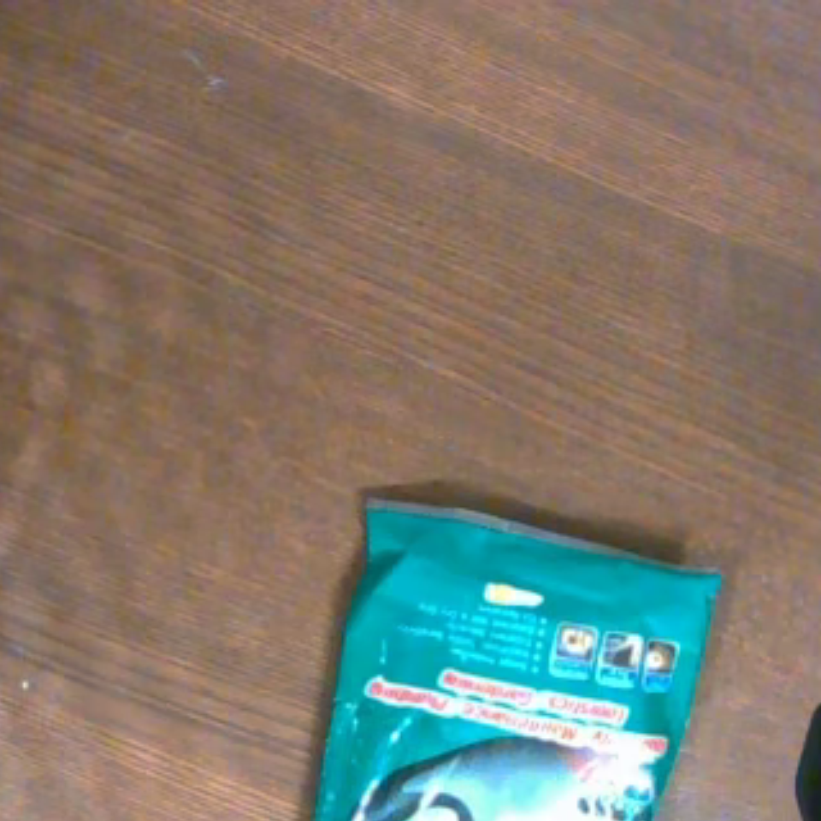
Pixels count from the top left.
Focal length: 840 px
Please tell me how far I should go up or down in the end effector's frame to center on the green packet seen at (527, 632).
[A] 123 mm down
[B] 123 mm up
[A] 123 mm down
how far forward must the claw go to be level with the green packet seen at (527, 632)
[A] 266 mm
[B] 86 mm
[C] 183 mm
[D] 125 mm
[C] 183 mm
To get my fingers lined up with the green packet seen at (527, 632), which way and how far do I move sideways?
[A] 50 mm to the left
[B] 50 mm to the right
[B] 50 mm to the right
